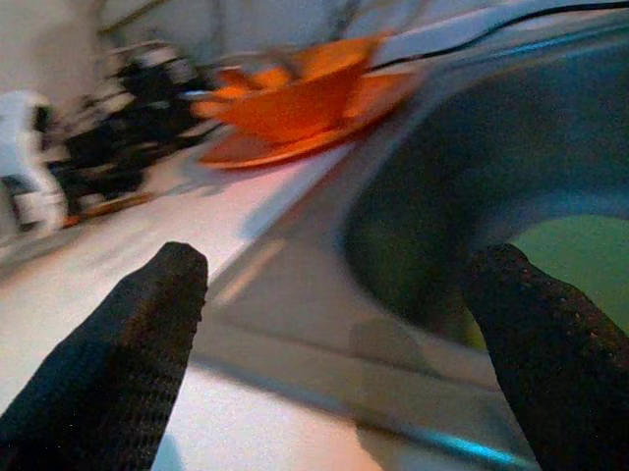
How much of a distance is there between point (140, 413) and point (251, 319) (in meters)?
0.114

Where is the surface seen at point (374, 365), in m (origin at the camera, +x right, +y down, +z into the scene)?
(0.021, 0.046, 0.135)

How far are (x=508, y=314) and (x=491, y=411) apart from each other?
0.137 ft

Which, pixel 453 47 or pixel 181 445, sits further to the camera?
pixel 453 47

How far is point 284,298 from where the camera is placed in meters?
0.185

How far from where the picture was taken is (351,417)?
12.4 centimetres

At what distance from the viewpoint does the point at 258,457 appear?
0.411 ft

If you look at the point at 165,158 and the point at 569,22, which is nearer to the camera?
the point at 569,22

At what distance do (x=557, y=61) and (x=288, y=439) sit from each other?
395 millimetres

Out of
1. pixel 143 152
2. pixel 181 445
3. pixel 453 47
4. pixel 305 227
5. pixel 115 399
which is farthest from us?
pixel 143 152

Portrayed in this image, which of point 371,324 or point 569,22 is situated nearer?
point 371,324

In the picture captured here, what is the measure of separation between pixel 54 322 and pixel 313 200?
0.606ft

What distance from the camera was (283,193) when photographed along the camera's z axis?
0.296 metres

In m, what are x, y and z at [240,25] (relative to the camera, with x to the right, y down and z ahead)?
(-0.114, -0.321, 0.616)

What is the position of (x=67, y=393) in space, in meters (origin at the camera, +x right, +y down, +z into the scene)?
(-0.034, 0.023, 0.055)

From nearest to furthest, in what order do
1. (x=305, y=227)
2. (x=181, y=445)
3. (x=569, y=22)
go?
(x=181, y=445) < (x=305, y=227) < (x=569, y=22)

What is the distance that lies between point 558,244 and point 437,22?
0.300 metres

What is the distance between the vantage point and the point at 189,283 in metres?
0.086

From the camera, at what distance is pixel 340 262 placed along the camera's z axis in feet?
0.659

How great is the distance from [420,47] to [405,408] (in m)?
0.484

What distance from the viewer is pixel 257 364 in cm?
15.5

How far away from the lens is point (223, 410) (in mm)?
146

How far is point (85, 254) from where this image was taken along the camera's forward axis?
0.343m
